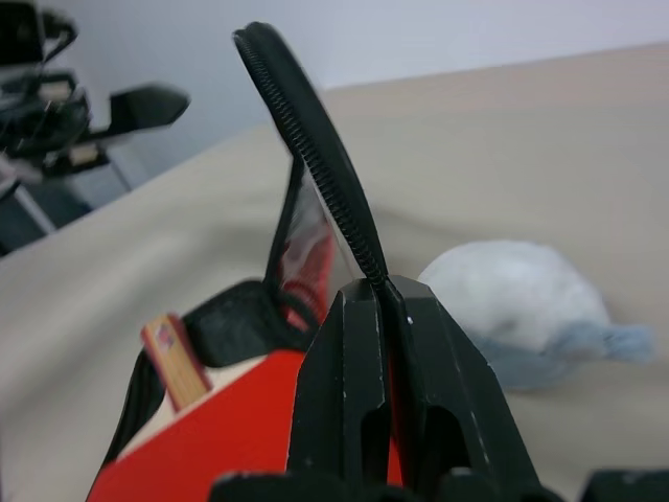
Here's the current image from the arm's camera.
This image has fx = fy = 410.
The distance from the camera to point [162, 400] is 23.3 centimetres.
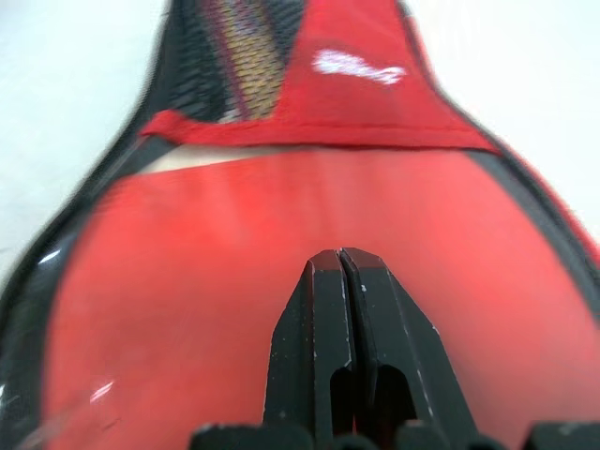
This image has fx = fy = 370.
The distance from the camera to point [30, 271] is 9.3 centimetres.
